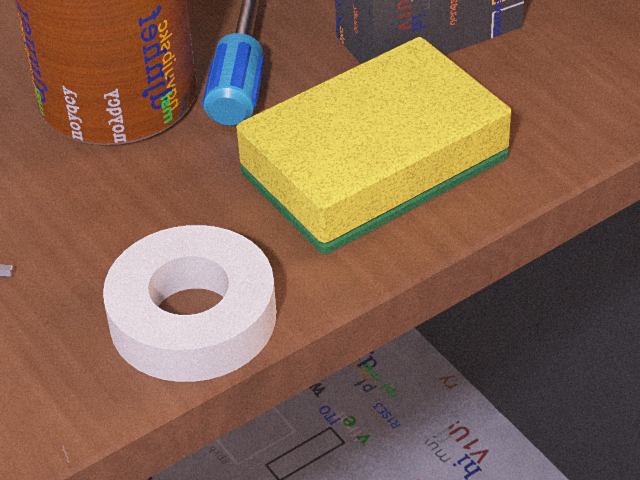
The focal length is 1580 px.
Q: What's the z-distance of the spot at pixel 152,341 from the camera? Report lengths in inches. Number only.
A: 23.8
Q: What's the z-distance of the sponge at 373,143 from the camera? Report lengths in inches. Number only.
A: 26.1
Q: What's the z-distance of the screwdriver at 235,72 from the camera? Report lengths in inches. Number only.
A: 27.9
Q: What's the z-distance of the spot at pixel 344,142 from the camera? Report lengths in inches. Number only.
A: 26.2
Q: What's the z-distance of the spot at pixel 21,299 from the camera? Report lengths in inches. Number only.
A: 25.5
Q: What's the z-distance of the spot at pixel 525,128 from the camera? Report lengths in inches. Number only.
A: 28.0
